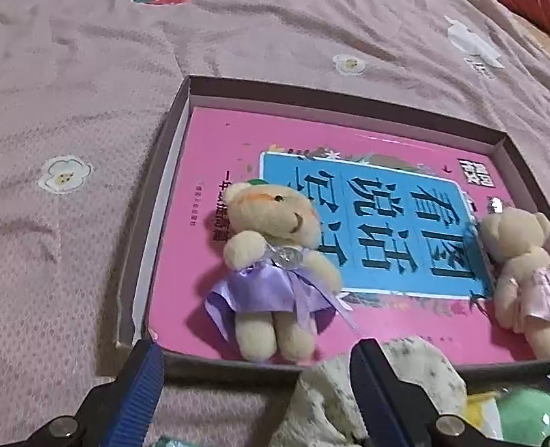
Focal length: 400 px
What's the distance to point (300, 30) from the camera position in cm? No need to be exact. 41cm
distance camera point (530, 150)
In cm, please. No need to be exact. 37cm
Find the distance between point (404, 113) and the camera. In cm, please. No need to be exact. 33cm
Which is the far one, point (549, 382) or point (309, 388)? point (549, 382)
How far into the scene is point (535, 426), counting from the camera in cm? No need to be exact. 16cm
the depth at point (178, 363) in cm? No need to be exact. 16cm
